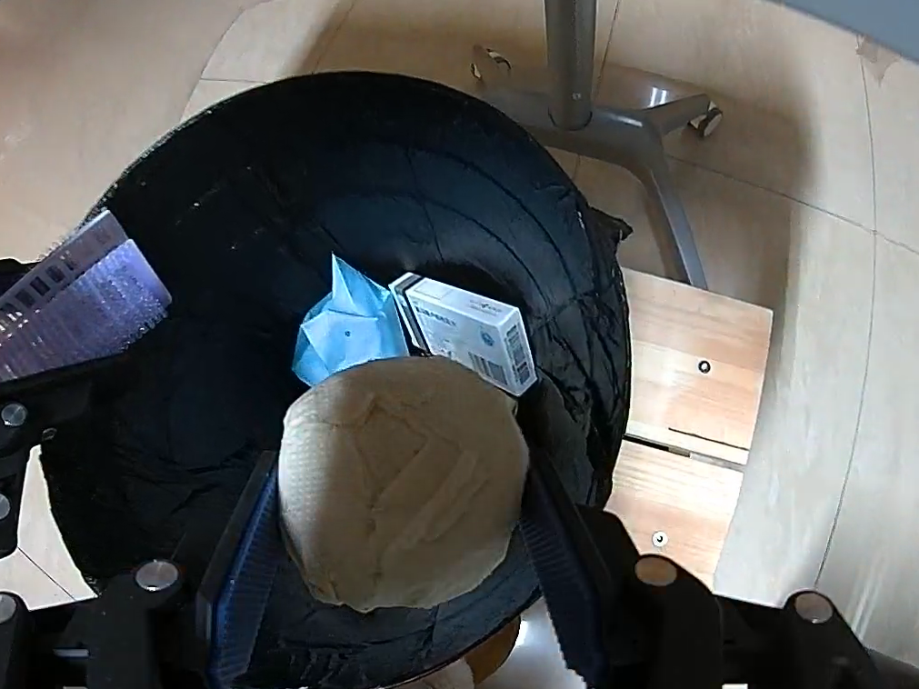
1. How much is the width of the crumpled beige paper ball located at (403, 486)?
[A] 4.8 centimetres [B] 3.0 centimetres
A
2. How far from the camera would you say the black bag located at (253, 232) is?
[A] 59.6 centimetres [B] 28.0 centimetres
B
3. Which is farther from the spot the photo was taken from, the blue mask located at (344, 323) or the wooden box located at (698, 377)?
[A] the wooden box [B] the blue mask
A
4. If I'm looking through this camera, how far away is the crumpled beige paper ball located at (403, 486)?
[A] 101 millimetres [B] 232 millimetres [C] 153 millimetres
A
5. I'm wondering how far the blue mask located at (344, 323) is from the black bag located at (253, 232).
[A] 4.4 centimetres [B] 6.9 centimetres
B
